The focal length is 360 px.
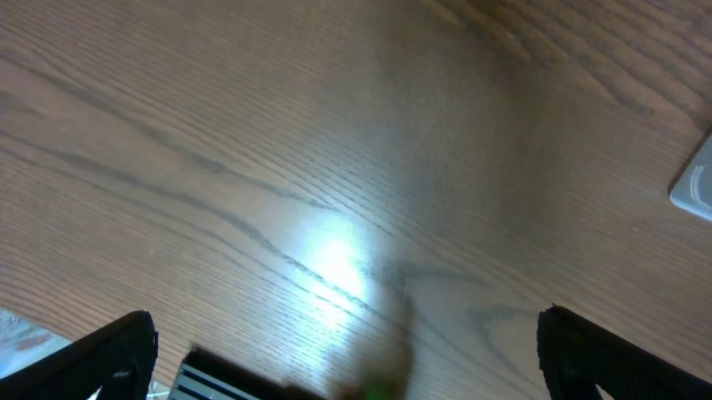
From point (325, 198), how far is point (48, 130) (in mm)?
266

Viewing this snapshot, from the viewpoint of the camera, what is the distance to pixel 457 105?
0.294 meters

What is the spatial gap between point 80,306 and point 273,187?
0.820 ft

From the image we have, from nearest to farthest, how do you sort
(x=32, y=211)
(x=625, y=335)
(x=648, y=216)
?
(x=648, y=216), (x=625, y=335), (x=32, y=211)

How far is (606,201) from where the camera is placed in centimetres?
30.0

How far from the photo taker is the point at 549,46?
278 millimetres

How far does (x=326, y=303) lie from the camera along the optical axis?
345mm

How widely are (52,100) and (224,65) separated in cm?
16.8

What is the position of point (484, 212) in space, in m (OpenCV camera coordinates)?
(0.109, 0.010, 0.312)

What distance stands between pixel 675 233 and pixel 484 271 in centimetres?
16.0

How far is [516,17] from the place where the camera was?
0.905ft

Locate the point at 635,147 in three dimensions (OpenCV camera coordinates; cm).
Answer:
(22.4, -4.3, 28.9)

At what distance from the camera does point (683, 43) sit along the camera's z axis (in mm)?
269

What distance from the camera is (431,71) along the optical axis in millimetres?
290

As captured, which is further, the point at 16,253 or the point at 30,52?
the point at 16,253

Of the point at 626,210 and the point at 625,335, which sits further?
the point at 625,335

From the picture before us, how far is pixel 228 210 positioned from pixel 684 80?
15.30 inches

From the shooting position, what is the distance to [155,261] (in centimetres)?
35.2

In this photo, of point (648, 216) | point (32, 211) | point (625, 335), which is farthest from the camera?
point (32, 211)

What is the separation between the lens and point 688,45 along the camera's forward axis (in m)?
0.269

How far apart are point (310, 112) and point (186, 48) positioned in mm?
119

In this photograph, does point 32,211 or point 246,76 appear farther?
point 32,211

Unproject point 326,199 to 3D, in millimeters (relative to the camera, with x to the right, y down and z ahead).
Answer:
(-29, -1, 322)
